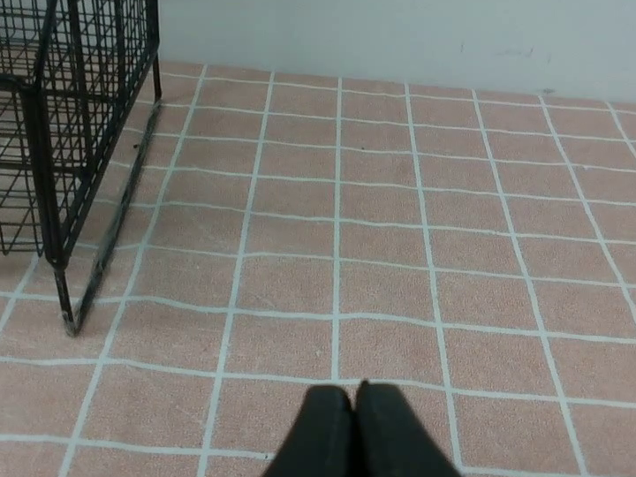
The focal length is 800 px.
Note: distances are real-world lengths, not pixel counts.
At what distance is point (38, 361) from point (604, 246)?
1.006 feet

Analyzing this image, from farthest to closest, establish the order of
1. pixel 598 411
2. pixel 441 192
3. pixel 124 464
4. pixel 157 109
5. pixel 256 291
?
pixel 157 109
pixel 441 192
pixel 256 291
pixel 598 411
pixel 124 464

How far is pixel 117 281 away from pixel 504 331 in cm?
19.0

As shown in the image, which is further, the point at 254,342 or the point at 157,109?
the point at 157,109

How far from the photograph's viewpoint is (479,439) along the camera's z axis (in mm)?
332

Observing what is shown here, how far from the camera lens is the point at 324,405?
0.106 m

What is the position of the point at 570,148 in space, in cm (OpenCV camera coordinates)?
(17.2, -6.1, 54.6)

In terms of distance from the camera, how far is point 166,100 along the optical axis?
0.552 m

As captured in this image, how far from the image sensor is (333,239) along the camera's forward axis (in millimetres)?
438

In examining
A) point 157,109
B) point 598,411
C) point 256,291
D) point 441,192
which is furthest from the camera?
point 157,109

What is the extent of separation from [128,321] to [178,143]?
166 millimetres

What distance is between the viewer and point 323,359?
362 mm

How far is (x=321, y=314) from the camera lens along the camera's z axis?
387 millimetres

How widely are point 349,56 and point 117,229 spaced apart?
0.249m

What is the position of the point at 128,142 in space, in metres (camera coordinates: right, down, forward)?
(-0.118, -0.060, 0.500)

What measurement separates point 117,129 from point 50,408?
0.569ft

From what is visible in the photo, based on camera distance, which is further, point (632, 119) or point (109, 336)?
point (632, 119)

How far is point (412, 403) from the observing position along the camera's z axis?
0.345 m

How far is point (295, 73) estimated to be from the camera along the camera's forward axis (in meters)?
0.604

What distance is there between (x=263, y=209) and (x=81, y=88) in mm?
128

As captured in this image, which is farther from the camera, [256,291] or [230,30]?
[230,30]

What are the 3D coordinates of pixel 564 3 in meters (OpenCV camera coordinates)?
(0.173, -0.165, 0.562)

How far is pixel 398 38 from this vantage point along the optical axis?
584 mm
